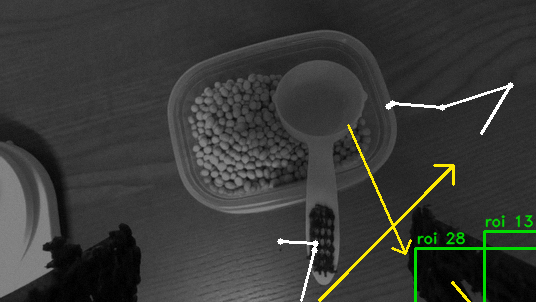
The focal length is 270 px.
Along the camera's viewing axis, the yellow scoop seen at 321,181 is 18 centimeters out.
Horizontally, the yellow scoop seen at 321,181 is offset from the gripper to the right.
